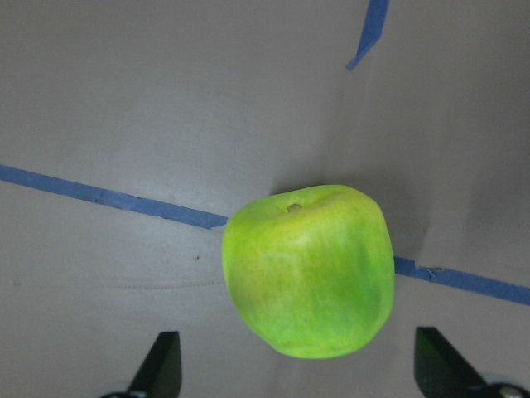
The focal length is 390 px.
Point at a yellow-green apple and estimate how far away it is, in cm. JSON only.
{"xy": [306, 269], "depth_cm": 15.5}
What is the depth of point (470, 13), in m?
0.190
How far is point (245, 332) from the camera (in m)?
0.239
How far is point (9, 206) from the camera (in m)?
0.247
